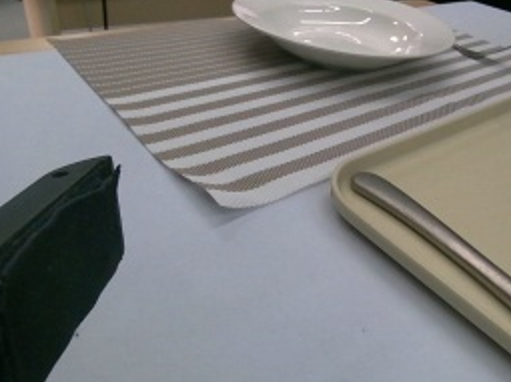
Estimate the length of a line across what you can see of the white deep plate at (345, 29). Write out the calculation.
True size ≈ 19.1 cm
Opposite edges: (241, 19), (453, 40)
Size in the image = sqrt((453 - 241)^2 + (40 - 19)^2) = 213 px
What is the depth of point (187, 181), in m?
0.235
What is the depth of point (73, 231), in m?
0.072
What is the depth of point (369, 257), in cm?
20.3
